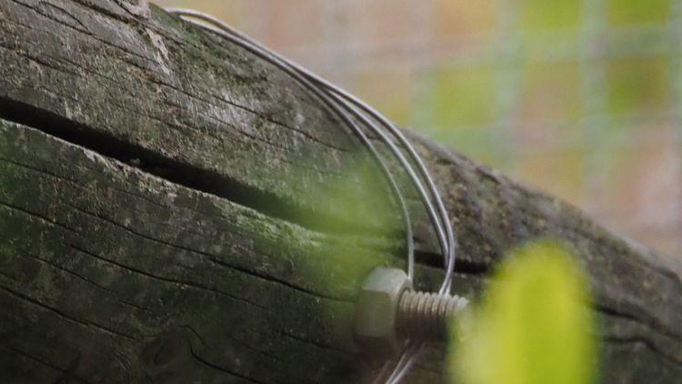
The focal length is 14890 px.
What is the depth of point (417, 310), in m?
4.936
